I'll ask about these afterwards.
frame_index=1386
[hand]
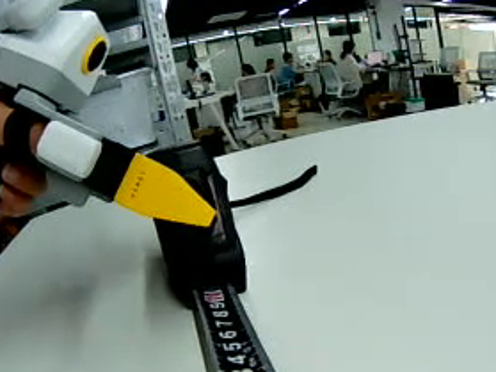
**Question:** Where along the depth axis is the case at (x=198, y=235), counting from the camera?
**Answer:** Close to 19.8 cm.

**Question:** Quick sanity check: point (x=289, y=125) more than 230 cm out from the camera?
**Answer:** Yes.

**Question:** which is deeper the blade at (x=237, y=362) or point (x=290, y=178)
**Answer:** Point (x=290, y=178) is the farther one.

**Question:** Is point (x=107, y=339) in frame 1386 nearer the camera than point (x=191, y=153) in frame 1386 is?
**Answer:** Yes.

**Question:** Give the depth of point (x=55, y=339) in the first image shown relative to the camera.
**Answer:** Roughly 19.9 cm from the viewpoint.

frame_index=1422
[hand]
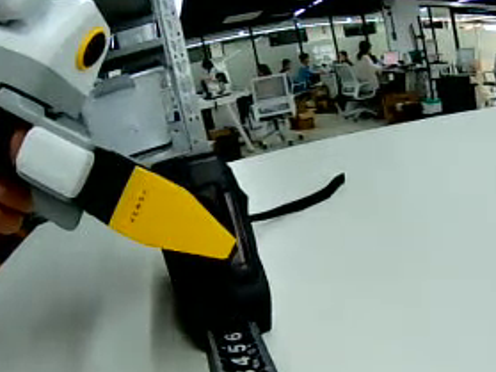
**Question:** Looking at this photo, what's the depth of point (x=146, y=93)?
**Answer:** Close to 114.4 cm.

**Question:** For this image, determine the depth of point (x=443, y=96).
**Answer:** 390.8 cm.

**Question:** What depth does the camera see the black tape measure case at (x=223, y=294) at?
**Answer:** Somewhere near 15.8 cm.

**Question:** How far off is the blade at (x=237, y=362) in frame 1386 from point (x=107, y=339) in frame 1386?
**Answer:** ~9.8 cm

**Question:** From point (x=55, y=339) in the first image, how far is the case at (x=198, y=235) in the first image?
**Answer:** I'd say 11.5 cm.

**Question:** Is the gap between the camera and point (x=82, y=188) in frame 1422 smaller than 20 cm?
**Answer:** Yes.

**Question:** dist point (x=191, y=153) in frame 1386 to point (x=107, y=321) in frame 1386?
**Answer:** About 11.5 cm, straight-line.

